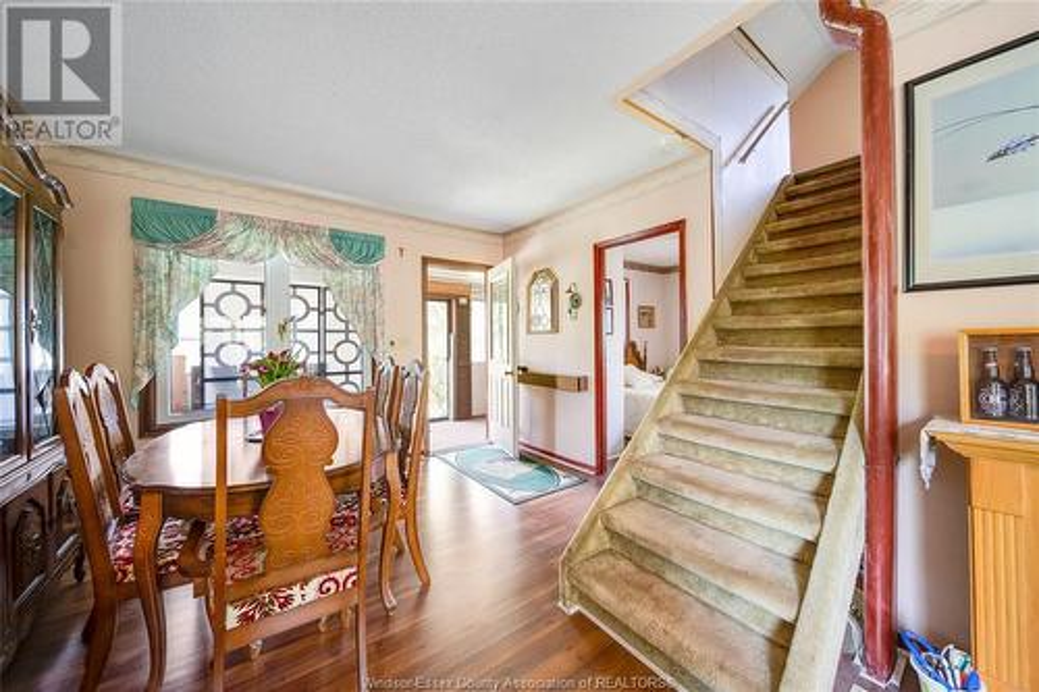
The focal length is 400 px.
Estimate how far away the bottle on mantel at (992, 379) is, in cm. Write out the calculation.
Edge pixels: (992, 346), (991, 419)
Actual size ≈ 23.6 cm
Size in the image = √((992 - 991)² + (419 - 346)²) = 73 px
Depth = focal length × actual size / size in the image = 400 × 23.6 / 73 = 129.3 cm
